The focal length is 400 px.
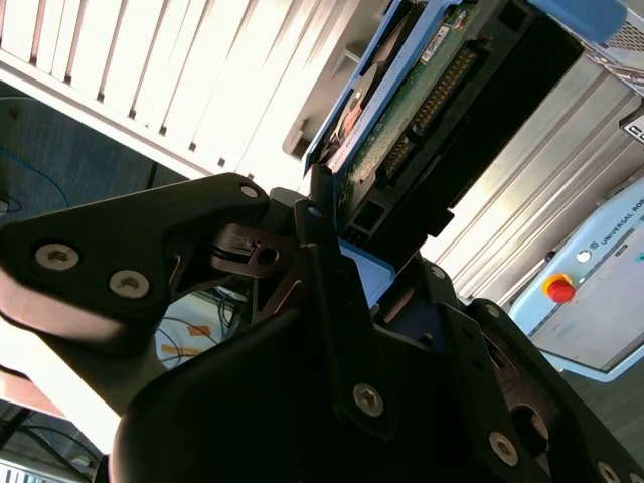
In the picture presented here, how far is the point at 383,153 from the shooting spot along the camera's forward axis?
0.13m

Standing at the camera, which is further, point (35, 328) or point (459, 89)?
point (459, 89)

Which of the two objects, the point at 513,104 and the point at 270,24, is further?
the point at 270,24

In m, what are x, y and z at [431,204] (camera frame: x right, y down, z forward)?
(0.035, -0.011, 0.127)

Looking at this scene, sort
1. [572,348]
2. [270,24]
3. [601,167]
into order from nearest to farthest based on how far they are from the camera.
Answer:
1. [270,24]
2. [601,167]
3. [572,348]

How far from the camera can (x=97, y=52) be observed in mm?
446

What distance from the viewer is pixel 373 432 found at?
0.208ft

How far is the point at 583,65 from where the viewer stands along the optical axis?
41.9cm

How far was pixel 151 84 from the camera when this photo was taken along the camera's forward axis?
18.14 inches

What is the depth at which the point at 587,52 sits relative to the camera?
1.294 ft

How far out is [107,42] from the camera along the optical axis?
440 mm

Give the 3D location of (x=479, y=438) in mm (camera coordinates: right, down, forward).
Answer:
(28, 36, 71)

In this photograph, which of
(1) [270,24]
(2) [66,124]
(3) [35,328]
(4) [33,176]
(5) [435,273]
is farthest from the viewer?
(4) [33,176]

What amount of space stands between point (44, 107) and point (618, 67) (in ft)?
5.12

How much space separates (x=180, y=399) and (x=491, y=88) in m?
0.11

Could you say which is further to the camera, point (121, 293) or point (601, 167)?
point (601, 167)

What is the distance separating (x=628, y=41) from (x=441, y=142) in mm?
296

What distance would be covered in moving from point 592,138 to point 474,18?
44.8cm

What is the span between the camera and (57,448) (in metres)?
0.94

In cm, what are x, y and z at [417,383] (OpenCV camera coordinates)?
(2.0, 3.0, 8.4)

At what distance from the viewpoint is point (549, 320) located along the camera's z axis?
0.55 meters

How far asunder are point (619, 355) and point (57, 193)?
5.707ft

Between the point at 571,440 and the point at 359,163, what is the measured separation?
0.10 m
